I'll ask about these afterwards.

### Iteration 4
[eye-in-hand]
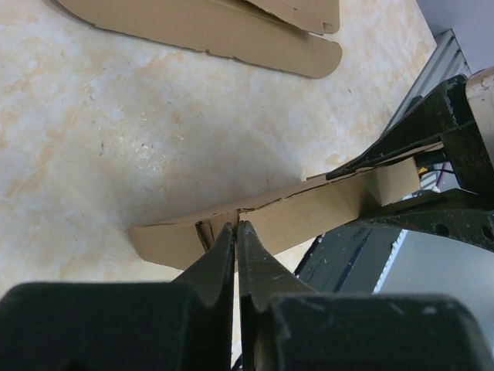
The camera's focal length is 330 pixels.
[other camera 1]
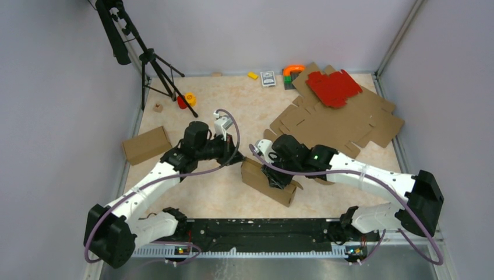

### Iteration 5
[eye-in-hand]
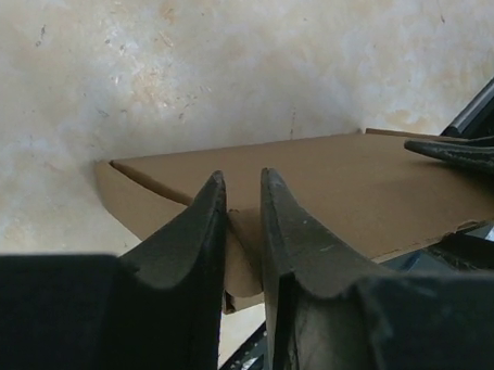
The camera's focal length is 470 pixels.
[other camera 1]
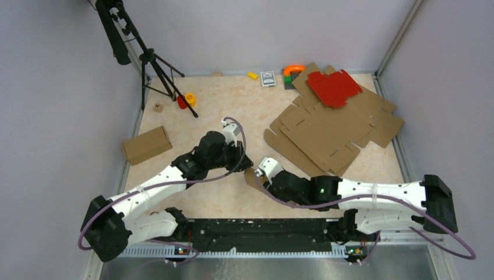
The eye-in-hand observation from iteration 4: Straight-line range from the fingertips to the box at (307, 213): seven centimetres.
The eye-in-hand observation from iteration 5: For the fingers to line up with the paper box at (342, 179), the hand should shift four centimetres right.
